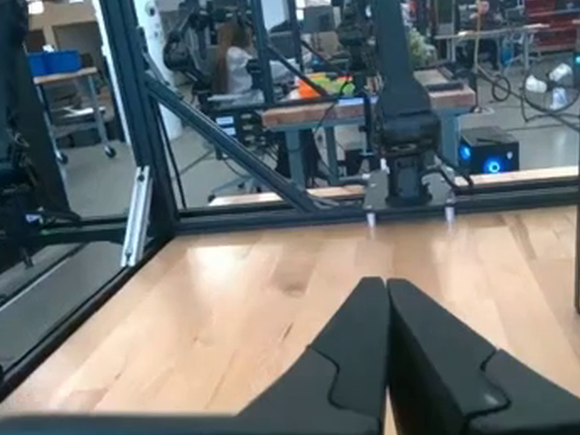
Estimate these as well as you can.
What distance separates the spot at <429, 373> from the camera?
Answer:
7.3 cm from the camera.
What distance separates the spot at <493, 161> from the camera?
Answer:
316.1 cm from the camera.
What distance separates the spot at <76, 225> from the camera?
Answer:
98.7 cm from the camera.
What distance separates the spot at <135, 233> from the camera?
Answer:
81.4 cm from the camera.
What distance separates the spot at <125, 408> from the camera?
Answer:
46.1 cm from the camera.
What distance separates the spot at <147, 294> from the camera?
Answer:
70.6 cm from the camera.
